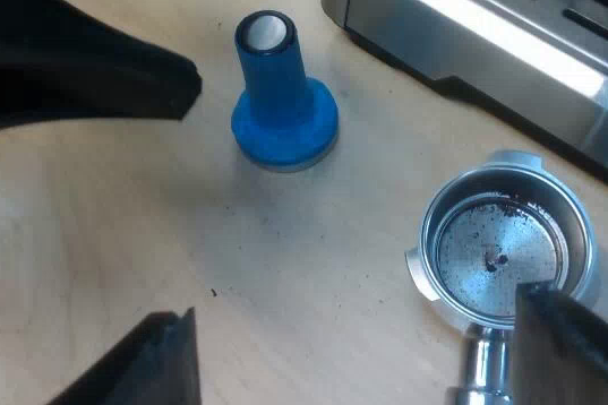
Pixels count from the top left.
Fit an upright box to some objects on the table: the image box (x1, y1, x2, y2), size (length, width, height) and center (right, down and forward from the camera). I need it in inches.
1. blue tamper: [231, 11, 339, 172]; [1.9, 1.5, 2.8]; [-0.4, -1.7, 12.0] in

